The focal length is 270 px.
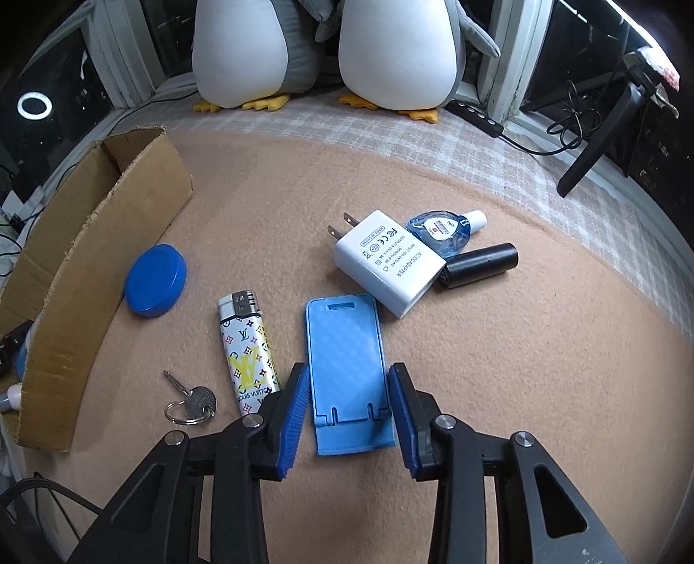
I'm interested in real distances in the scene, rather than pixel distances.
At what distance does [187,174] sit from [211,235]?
0.060m

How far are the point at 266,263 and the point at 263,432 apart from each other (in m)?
0.103

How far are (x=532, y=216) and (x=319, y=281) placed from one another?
0.558 feet

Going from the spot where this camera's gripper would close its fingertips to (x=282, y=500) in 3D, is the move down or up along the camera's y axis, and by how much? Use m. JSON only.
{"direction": "down", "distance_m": 0.061}

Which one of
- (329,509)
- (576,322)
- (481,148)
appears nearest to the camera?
(329,509)

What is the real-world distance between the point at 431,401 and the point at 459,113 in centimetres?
29.3

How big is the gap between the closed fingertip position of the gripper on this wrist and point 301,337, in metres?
0.031

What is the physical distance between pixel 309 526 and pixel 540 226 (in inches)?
9.69

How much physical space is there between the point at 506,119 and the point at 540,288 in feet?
0.757

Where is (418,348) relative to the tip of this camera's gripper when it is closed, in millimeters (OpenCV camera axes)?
(35, -13, 2)

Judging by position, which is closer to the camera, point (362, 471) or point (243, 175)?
point (362, 471)

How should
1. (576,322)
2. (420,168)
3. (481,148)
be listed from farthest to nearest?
(481,148) → (420,168) → (576,322)

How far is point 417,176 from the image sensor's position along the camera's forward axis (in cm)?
17.7

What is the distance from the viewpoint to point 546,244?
0.155 m

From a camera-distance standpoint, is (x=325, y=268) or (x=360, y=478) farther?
(x=325, y=268)

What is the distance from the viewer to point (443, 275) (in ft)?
0.443

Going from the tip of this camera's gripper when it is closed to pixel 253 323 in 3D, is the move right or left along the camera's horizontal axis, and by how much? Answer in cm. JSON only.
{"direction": "left", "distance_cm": 4.8}

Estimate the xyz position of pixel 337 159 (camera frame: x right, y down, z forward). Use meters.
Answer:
(-0.008, -0.110, 0.188)

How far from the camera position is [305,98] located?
0.245m

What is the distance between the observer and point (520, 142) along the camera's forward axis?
0.685ft

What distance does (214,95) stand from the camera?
22.2 centimetres

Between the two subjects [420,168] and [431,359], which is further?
[420,168]

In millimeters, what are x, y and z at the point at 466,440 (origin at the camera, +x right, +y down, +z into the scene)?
(35, 41, 67)

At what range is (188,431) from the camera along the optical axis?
11.6 centimetres

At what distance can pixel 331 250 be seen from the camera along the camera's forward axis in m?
0.155

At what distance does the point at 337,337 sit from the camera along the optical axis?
13.0cm

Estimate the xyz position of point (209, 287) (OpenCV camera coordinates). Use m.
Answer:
(-0.085, -0.009, 0.148)
